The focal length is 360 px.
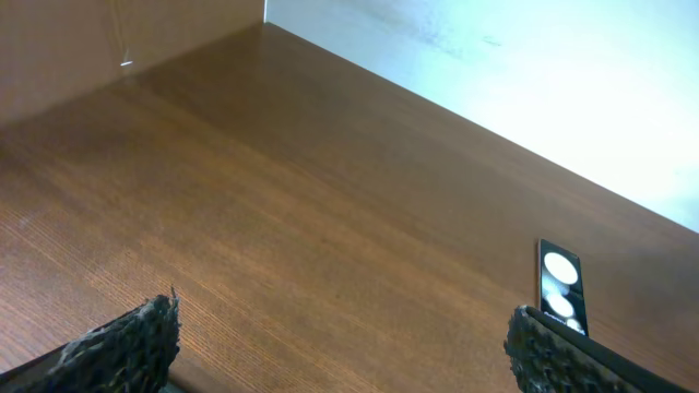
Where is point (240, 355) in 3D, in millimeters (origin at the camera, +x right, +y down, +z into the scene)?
(-110, 159, 355)

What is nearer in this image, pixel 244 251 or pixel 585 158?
pixel 244 251

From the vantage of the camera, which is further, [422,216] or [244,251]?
[422,216]

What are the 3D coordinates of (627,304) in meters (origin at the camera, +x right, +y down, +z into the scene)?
(0.445, 0.171, 0.562)

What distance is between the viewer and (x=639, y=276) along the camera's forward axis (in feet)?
2.03

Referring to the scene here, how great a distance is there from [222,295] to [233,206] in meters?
0.13

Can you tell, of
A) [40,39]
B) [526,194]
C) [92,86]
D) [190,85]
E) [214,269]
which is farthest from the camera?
[526,194]

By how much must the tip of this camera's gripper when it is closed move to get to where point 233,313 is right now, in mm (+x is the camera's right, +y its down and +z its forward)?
(-125, 92, 285)

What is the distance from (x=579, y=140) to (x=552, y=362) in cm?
82.8

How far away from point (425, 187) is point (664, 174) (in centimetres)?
53.6

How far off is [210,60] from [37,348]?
551 mm

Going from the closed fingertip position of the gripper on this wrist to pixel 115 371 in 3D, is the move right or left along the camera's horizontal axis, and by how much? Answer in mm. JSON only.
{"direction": "left", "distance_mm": 47}

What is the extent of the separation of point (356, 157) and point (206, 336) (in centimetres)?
36.8

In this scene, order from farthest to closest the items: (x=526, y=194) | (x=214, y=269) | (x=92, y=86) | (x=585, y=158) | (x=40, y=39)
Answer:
(x=585, y=158) → (x=526, y=194) → (x=92, y=86) → (x=40, y=39) → (x=214, y=269)

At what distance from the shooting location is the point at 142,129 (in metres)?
0.52

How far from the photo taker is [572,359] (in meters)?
0.07

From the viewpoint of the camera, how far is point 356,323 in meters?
0.41

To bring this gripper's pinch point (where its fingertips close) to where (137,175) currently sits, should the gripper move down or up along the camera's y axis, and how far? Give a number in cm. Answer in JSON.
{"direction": "up", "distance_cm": 6.3}

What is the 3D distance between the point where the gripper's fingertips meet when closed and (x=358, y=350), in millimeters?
326

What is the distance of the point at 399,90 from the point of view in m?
0.82

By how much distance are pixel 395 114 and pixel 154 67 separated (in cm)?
46.4

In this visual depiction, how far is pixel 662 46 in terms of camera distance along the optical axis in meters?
0.62

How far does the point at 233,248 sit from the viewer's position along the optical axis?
43.2 cm

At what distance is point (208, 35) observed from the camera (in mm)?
723

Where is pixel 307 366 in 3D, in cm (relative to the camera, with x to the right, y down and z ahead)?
(-4.4, 17.5, 36.5)

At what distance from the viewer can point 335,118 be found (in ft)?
2.22

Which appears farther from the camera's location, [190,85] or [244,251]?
[190,85]
